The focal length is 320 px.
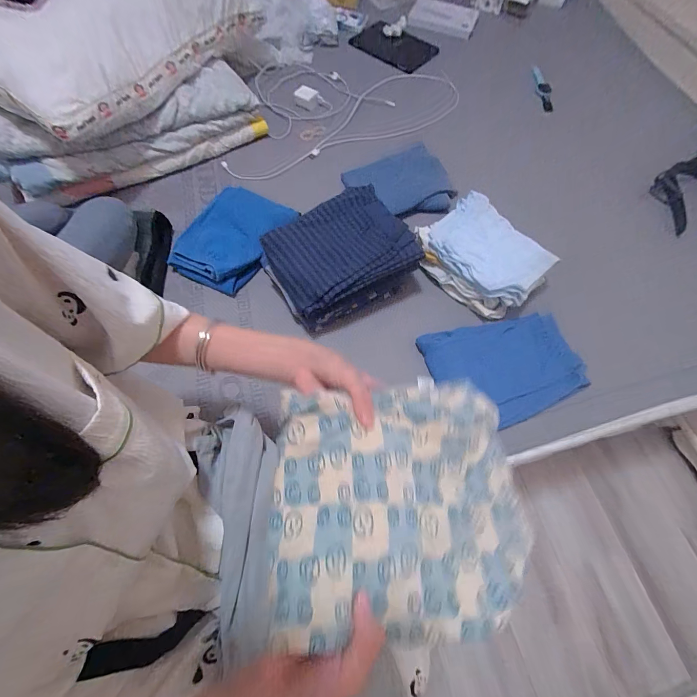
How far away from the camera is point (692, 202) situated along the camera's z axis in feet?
2.689

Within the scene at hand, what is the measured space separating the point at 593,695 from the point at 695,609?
0.369 m

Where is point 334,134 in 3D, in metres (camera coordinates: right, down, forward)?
(-0.036, -0.568, 0.846)

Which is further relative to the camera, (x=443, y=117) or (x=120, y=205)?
(x=443, y=117)

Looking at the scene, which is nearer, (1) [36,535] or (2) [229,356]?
(1) [36,535]

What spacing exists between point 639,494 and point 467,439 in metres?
1.045

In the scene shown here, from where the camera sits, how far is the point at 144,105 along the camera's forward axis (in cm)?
67.0

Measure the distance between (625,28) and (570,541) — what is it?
1.414 m

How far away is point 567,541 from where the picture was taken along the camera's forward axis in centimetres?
97.2

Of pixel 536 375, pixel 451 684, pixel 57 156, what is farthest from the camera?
pixel 451 684

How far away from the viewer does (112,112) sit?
62.0cm

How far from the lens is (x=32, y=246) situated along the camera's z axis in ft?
0.680

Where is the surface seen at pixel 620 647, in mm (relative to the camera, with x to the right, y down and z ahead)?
(707, 774, 826)

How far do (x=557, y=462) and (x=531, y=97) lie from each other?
1.157m

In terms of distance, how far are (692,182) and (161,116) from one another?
1286 millimetres

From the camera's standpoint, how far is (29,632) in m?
0.236

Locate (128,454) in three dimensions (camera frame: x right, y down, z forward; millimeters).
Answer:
(-177, 86, 257)

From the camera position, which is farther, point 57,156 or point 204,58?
point 204,58

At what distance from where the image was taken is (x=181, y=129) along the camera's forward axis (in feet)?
2.374

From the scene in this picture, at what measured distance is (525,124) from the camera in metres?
1.007

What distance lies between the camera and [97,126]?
0.614 meters

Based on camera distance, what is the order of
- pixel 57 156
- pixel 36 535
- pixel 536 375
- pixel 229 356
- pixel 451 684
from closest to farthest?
1. pixel 36 535
2. pixel 229 356
3. pixel 536 375
4. pixel 57 156
5. pixel 451 684

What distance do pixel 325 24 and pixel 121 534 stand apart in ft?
4.559
